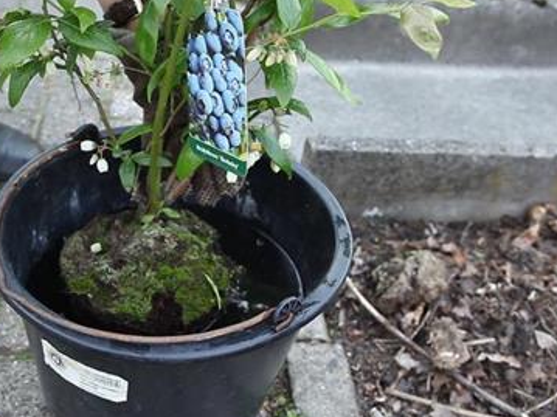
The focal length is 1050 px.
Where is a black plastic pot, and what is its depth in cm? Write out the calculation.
Pixel: (163, 371)
Endpoints: (8, 303), (321, 312)
Span in the image = sqrt((321 - 8)^2 + (312 - 303)^2) = 313 px
Real span ≈ 28.3 cm
Distance from the camera = focal length * real span / span in the image = 1050 * 28.3 / 313 = 94.9 cm
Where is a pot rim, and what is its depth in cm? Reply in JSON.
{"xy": [143, 340], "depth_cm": 84.2}
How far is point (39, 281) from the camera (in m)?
1.006
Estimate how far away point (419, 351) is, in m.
1.155
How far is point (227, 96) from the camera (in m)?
0.789
